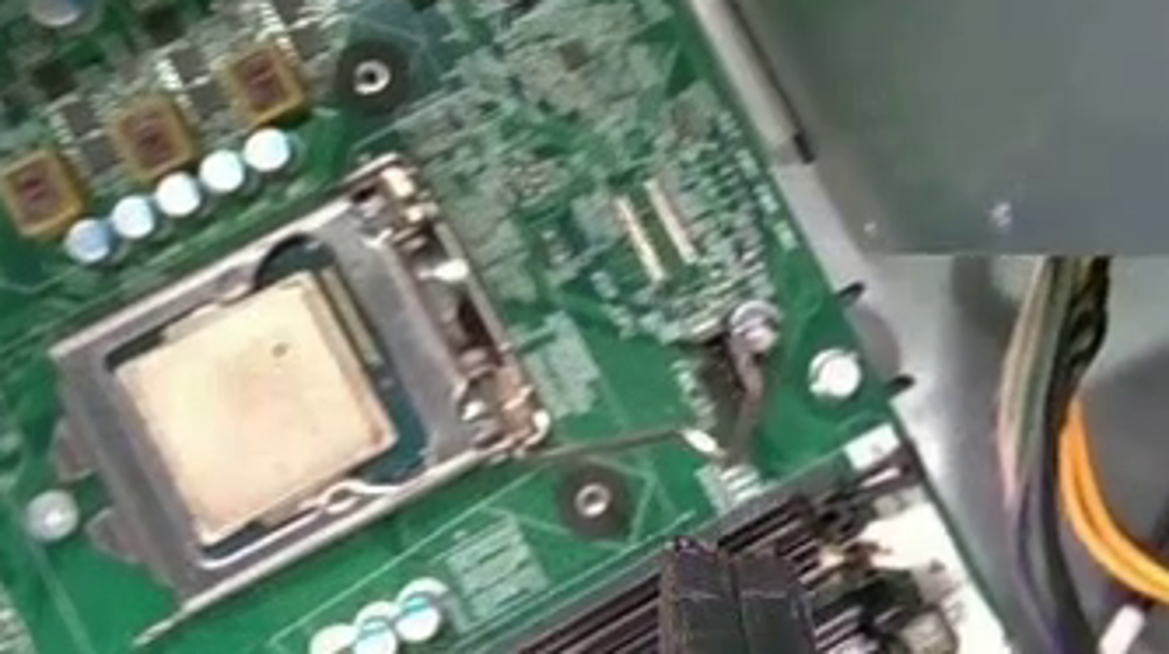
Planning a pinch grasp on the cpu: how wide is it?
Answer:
1.3 inches
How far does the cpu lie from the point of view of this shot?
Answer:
8.3 inches
